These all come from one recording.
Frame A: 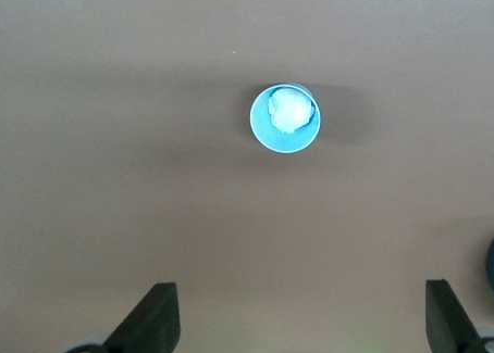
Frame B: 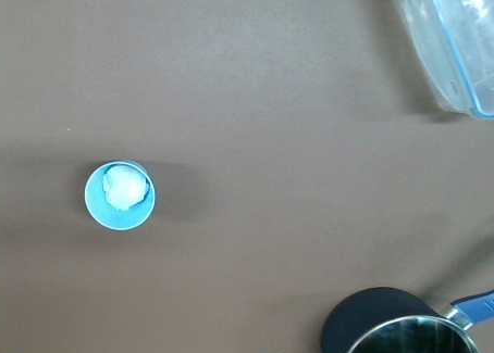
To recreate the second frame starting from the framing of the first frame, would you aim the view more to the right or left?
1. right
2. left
1. right
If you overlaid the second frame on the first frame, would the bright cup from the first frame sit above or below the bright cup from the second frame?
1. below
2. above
2. above
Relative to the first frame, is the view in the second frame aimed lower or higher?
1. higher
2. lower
1. higher
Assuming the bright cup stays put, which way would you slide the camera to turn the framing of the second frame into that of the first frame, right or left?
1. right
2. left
2. left
